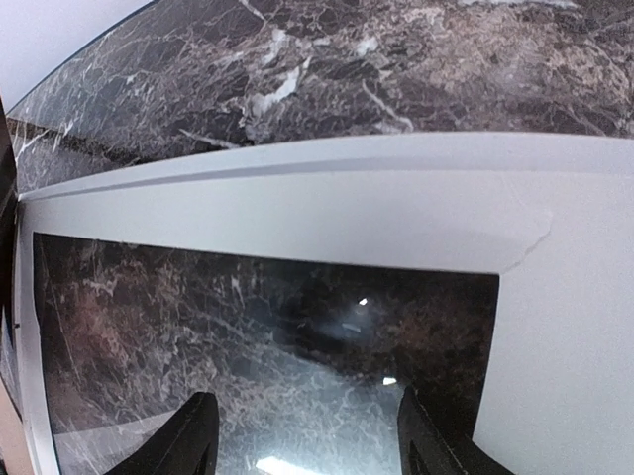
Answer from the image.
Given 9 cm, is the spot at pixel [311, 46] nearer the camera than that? No
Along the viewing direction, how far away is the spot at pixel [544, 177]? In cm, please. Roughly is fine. The spot at pixel [544, 177] sits about 7 cm away.
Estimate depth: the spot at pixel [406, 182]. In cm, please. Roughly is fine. About 9 cm from the camera.
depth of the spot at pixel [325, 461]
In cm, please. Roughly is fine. Around 11 cm.
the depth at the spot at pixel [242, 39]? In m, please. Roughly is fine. 0.14 m or so.
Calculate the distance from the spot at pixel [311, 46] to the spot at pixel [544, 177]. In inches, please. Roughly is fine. The distance is about 4 in.
